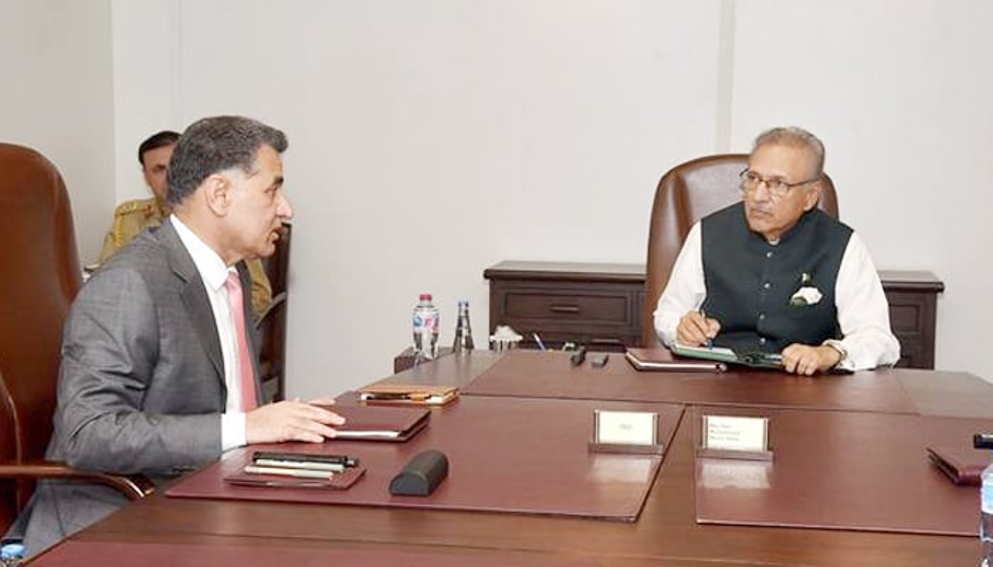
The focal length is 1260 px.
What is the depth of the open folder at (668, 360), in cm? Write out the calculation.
Opposite edges: (627, 361), (723, 363)
Physical size across the view: about 23.7 cm
Apparent size = sqrt((723 - 627)^2 + (363 - 361)^2) = 96 px
Distance = focal length * physical size / apparent size = 1260 * 23.7 / 96 = 311.1 cm
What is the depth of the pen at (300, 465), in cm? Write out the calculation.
Opposite edges: (254, 462), (346, 468)
Physical size across the view: about 13.9 cm
Apparent size = sqrt((346 - 254)^2 + (468 - 462)^2) = 92 px
Distance = focal length * physical size / apparent size = 1260 * 13.9 / 92 = 190.4 cm
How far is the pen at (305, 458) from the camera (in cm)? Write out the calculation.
Opposite edges: (252, 455), (359, 461)
Physical size across the view: about 16.4 cm
Apparent size = sqrt((359 - 252)^2 + (461 - 455)^2) = 107 px
Distance = focal length * physical size / apparent size = 1260 * 16.4 / 107 = 193.1 cm
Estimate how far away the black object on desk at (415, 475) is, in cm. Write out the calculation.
Opposite edges: (396, 496), (441, 451)
Physical size across the view: about 9.1 cm
Apparent size = sqrt((441 - 396)^2 + (496 - 451)^2) = 64 px
Distance = focal length * physical size / apparent size = 1260 * 9.1 / 64 = 179.2 cm
